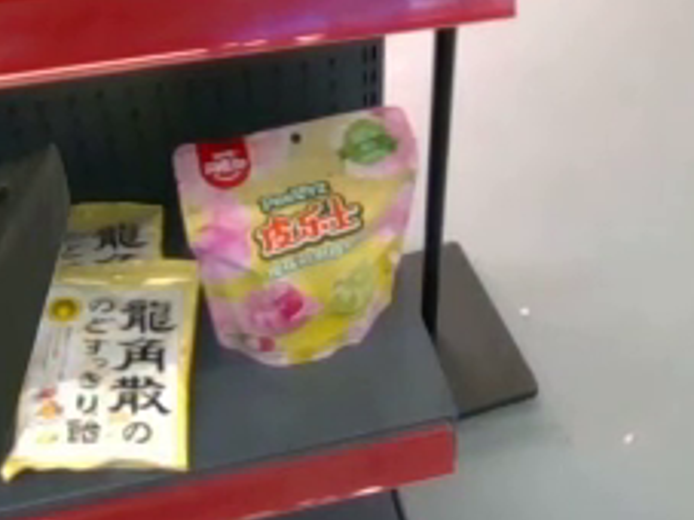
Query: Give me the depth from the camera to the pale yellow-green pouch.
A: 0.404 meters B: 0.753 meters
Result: B
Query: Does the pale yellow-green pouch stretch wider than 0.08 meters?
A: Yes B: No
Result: A
